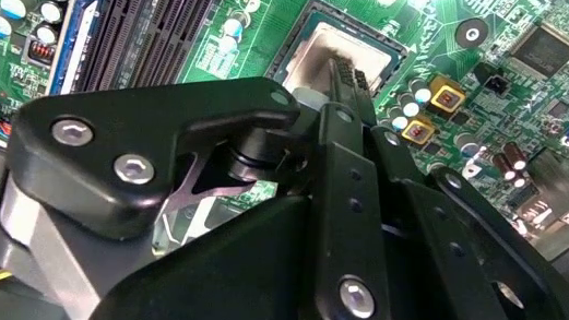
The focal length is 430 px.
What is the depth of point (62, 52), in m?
0.126
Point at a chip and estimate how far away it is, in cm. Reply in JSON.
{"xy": [543, 51], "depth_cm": 16.2}
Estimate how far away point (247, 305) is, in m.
0.061
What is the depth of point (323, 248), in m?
0.069
